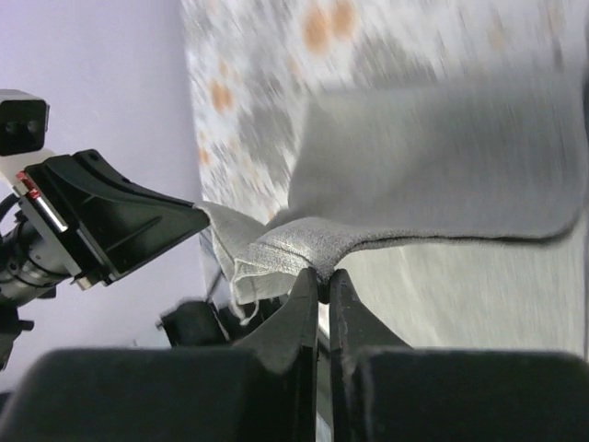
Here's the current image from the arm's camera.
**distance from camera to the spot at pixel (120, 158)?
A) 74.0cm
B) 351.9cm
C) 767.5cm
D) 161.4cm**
A

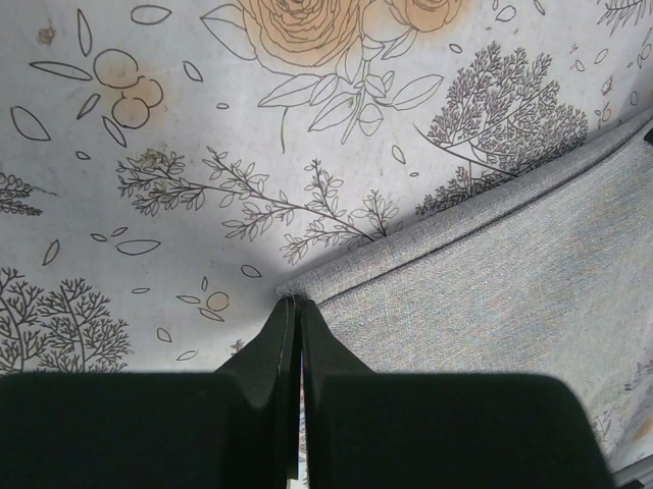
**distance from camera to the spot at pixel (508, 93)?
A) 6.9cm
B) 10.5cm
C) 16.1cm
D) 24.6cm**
C

